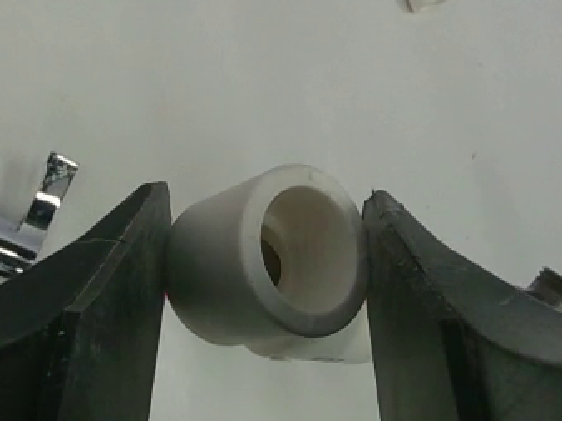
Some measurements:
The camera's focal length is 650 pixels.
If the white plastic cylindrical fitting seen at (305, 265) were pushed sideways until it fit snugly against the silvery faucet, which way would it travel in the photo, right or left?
Left

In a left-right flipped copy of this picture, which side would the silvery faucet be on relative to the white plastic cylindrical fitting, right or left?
Right

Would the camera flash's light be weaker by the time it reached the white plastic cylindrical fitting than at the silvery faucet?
No

